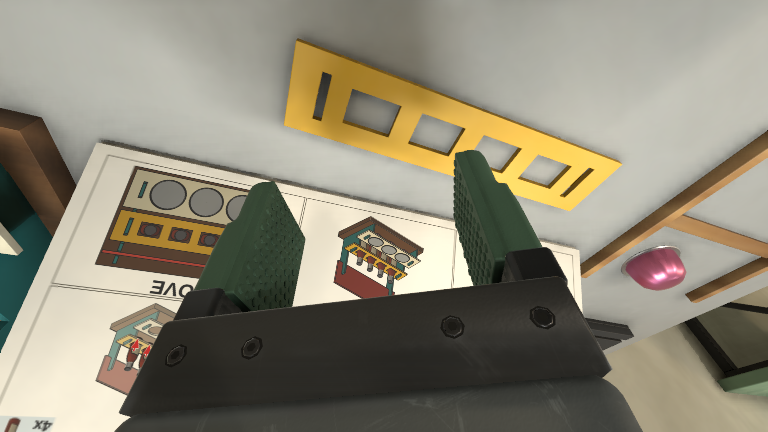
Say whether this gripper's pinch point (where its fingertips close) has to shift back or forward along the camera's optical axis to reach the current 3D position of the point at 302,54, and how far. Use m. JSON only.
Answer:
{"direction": "forward", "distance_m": 0.036}

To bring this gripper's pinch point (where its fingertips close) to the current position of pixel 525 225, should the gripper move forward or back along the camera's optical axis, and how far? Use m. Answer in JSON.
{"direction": "back", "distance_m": 0.048}

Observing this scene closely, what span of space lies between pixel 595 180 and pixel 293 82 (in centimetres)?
24.0

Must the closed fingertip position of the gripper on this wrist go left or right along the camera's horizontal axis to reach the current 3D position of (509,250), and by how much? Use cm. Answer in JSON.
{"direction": "right", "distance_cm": 3.9}

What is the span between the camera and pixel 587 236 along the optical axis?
298mm

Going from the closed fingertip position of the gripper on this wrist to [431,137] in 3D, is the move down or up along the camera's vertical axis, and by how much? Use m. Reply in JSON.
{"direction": "up", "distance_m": 0.050}

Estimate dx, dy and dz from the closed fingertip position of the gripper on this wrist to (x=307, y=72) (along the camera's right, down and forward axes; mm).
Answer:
(-39, -78, 43)

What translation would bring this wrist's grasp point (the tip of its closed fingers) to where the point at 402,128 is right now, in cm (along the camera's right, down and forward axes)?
(1.8, -5.3, 7.1)

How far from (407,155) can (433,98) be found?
4.5 centimetres

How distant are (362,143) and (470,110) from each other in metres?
0.08

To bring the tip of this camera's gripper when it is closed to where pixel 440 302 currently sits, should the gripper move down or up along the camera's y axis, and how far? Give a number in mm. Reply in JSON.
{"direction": "down", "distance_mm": 26}

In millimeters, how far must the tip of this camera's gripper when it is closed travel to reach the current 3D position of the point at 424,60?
102

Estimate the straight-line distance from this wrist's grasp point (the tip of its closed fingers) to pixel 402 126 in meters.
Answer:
0.09

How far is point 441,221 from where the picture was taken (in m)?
0.27

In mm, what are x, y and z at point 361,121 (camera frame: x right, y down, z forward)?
(-15, -65, 203)

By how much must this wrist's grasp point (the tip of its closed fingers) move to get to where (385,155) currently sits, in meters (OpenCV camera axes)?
(0.007, -0.038, 0.086)

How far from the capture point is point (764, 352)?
3.201ft

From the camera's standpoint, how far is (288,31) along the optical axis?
16.4cm

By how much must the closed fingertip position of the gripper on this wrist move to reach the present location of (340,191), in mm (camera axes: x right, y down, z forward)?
(-31, -14, 115)

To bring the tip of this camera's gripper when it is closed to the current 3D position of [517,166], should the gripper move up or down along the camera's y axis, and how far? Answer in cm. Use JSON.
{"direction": "up", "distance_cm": 3.1}
